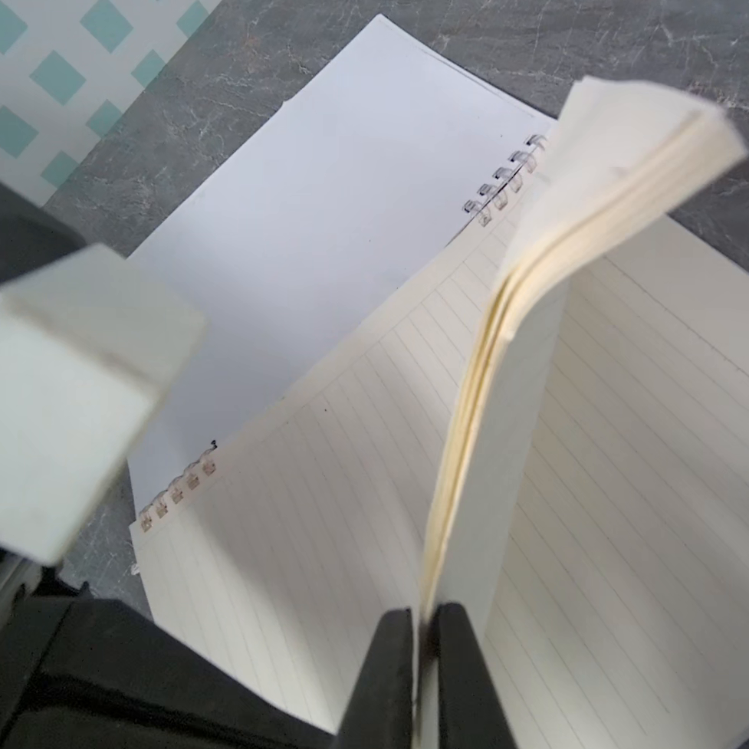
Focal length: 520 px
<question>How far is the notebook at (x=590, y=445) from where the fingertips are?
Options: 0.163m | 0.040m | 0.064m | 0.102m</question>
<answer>0.102m</answer>
